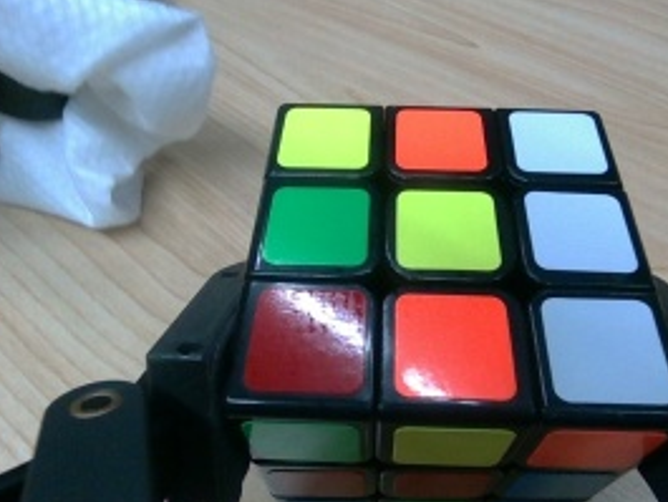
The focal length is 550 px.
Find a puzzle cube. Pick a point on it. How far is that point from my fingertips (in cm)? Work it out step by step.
Where the fingertips would meet: at (418, 306), depth ~ 11.2 cm
Puzzle cube: at (449, 301), depth ~ 7.6 cm
Forward = object depth - fingertip depth = 7.6 - 11.2 = -3.6 cm
Right of the fingertips ~ 0.2 cm
Down from the fingertips ~ -0.3 cm
Distance = sqrt(forward**2 + right**2 + down**2) = sqrt((-3.6)**2 + 0.2**2 + (-0.3)**2) = 3.6 cm
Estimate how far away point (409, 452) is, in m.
0.075
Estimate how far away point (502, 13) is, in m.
0.254
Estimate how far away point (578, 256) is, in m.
0.079
